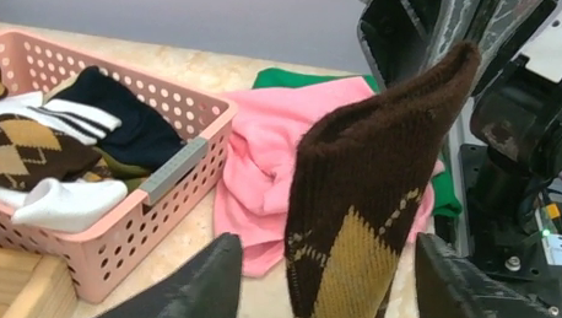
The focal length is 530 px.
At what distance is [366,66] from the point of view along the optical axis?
80.6cm

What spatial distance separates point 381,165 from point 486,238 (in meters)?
0.397

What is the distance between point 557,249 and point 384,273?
1.355 ft

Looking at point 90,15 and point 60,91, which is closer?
point 60,91

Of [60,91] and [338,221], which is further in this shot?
[60,91]

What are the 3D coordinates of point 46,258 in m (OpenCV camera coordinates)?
(-0.166, 0.071, 0.388)

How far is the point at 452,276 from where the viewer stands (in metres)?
0.106

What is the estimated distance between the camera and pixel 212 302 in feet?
0.376

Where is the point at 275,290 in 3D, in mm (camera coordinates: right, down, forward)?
(-4, 109, 438)

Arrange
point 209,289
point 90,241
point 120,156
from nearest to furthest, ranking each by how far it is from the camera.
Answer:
point 209,289 < point 90,241 < point 120,156

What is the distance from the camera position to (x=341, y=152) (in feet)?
0.395

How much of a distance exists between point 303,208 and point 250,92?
0.472 meters

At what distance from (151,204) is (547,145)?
0.327 m

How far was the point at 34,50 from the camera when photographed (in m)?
0.599

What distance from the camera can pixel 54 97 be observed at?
55.5 cm

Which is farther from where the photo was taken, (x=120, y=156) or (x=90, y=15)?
(x=90, y=15)

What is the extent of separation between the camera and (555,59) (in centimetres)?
42.5

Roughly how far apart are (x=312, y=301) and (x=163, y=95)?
1.423 ft

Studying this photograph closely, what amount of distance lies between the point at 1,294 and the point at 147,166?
16.5 centimetres

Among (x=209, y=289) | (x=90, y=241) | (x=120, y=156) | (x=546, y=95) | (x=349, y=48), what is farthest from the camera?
(x=349, y=48)

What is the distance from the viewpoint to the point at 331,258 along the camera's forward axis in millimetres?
135

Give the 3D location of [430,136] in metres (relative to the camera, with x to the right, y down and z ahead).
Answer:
(0.037, -0.005, 0.130)

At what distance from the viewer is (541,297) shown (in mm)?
431
